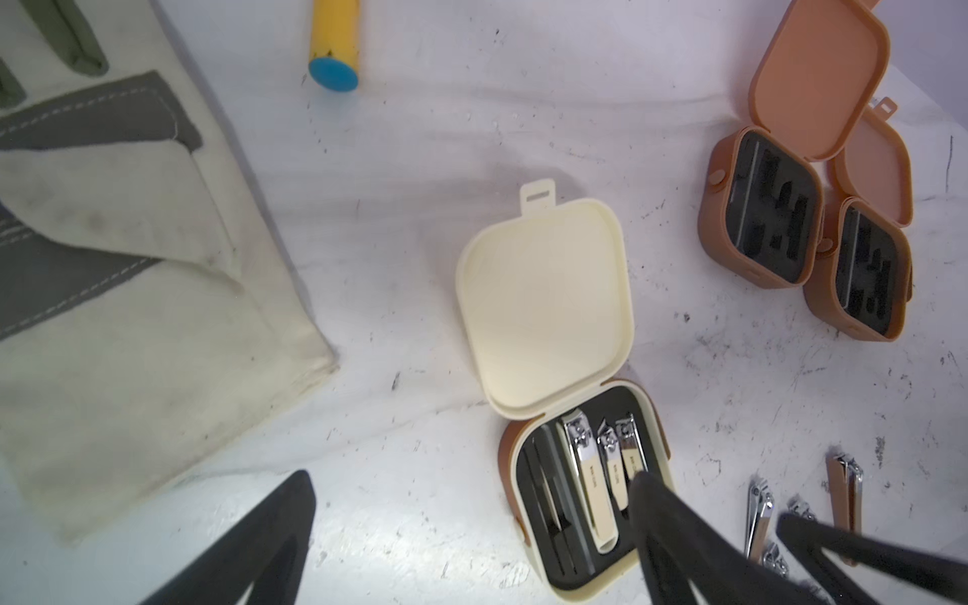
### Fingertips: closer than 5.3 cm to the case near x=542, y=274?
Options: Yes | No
No

